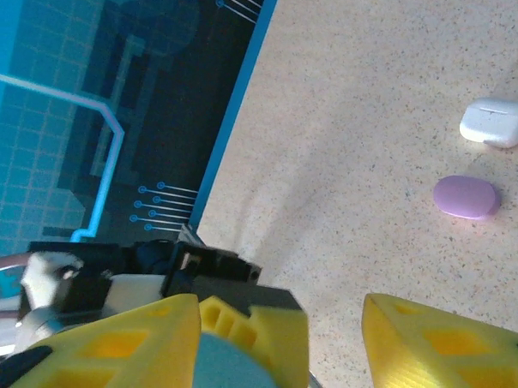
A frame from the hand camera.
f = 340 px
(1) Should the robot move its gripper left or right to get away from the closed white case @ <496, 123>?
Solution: left
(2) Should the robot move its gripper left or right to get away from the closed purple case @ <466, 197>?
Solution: left
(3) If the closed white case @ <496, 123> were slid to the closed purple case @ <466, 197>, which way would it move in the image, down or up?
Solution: down
